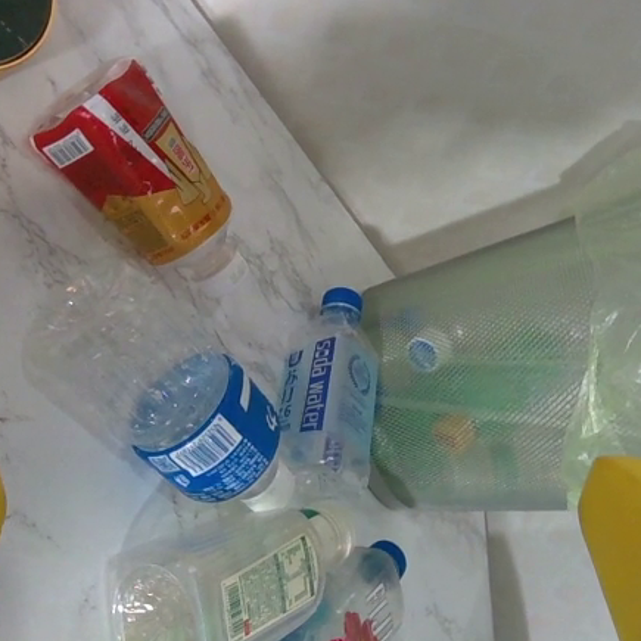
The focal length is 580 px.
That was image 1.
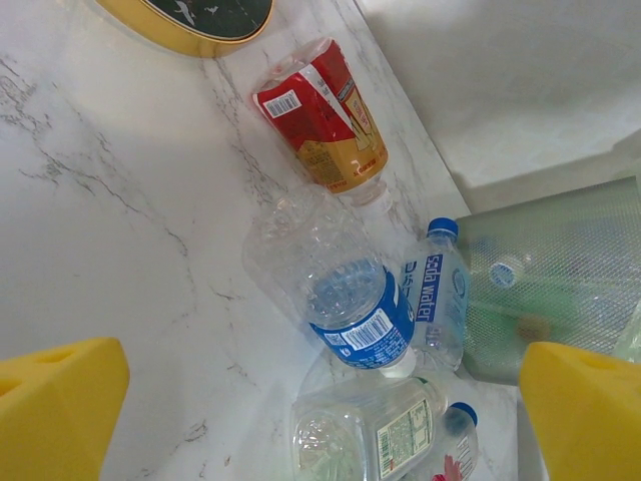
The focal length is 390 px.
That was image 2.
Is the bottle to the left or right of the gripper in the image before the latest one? Left.
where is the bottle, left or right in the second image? Right.
